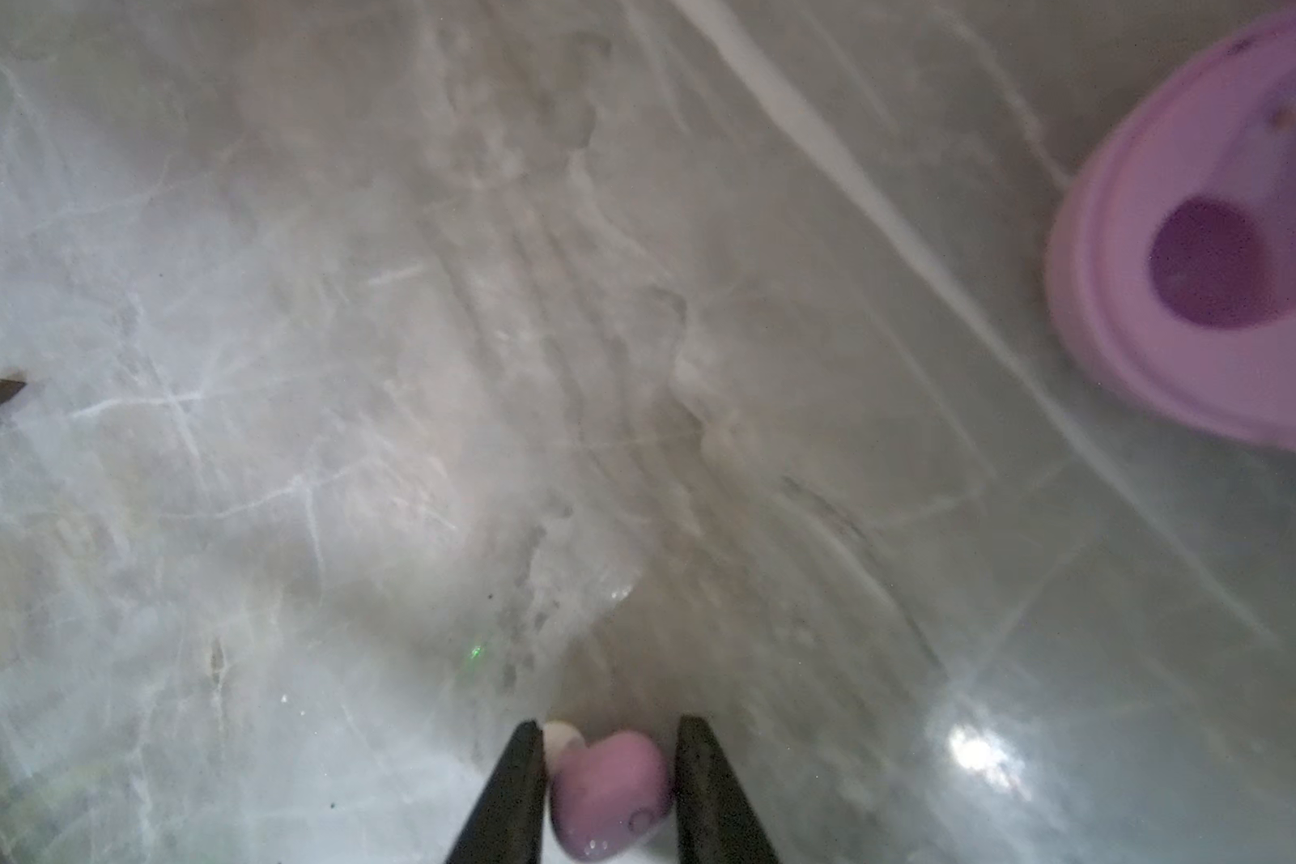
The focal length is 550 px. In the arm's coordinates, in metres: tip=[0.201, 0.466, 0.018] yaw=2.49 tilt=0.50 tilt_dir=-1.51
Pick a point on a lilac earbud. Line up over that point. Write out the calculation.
Lilac earbud: at (612, 776)
Going straight down, the gripper lands at: (596, 754)
Gap right in the image ≈ 0.005 m
Gap up in the image ≈ 0.000 m
Image right, in the arm's axes = (cos(yaw), sin(yaw)) = (cos(2.49), sin(2.49)) = (-0.795, 0.606)
Image up, in the arm's axes = (-sin(yaw), cos(yaw)) = (-0.606, -0.795)
Move = gap right × image right + gap up × image up = 0.005 × (-0.795, 0.606) + 0.000 × (-0.606, -0.795) = (-0.004, 0.003) m
New position = tip + move = (0.201, 0.466) + (-0.004, 0.003) = (0.197, 0.469) m
Distance to move = √((-0.004)² + 0.003²) = 0.005 m
Lined up before the move (within 0.02 m)? 0.005 < 0.02, so yes
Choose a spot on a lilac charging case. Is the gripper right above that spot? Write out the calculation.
Lilac charging case: at (1216, 236)
Going straight down, the gripper lands at: (596, 754)
Gap right in the image ≈ 0.076 m
Gap up in the image ≈ 0.074 m
Image right, in the arm's axes = (cos(yaw), sin(yaw)) = (cos(2.49), sin(2.49)) = (-0.795, 0.606)
Image up, in the arm's axes = (-sin(yaw), cos(yaw)) = (-0.606, -0.795)
Move = gap right × image right + gap up × image up = 0.076 × (-0.795, 0.606) + 0.074 × (-0.606, -0.795) = (-0.105, -0.013) m
New position = tip + move = (0.201, 0.466) + (-0.105, -0.013) = (0.096, 0.453) m
Distance to move = √((-0.105)² + (-0.013)²) = 0.106 m
Lined up (within 0.02 m)? 0.106 ≥ 0.02, so no
